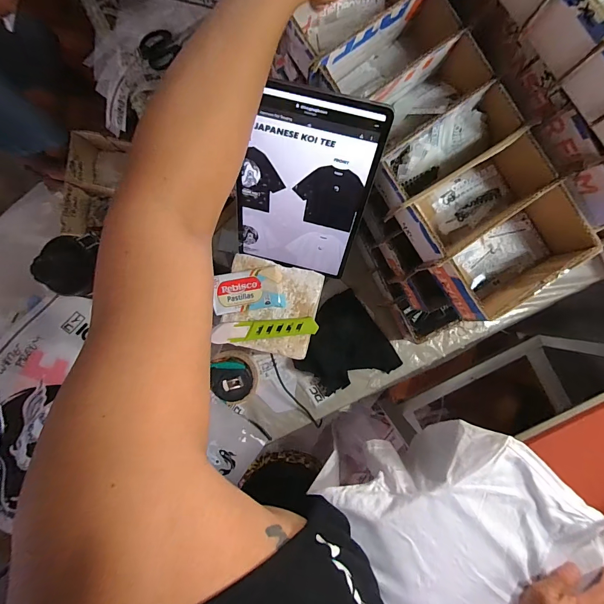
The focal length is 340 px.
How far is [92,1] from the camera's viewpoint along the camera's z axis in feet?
2.279

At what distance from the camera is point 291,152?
0.381 meters

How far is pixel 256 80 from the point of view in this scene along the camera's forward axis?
0.285 meters

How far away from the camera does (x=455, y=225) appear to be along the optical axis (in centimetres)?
45.0

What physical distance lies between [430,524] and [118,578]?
18.34 inches

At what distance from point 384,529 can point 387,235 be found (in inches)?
16.37

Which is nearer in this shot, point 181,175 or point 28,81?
point 181,175

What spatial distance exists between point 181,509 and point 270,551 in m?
0.076

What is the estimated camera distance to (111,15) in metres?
0.686

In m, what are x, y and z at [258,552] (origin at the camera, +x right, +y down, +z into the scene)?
(-0.026, 0.149, 0.203)

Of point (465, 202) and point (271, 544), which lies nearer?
point (271, 544)

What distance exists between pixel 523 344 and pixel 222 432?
3.362 feet

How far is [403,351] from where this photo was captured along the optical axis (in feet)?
2.014

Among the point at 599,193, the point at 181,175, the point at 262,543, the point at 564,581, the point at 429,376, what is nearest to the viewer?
the point at 262,543

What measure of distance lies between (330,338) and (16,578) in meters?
0.485

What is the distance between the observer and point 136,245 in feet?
0.805

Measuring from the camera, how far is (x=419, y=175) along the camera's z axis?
43.1 centimetres

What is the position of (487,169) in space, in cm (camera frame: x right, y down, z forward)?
(24.5, -17.5, 45.0)

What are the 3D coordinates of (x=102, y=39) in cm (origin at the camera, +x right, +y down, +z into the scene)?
(-39.7, -52.1, 67.8)

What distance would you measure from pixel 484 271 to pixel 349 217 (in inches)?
7.65

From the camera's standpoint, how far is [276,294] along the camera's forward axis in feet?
1.631

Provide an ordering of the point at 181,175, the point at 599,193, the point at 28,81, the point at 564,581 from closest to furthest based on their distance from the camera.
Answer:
the point at 181,175, the point at 599,193, the point at 564,581, the point at 28,81

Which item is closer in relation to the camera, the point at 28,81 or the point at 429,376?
the point at 28,81
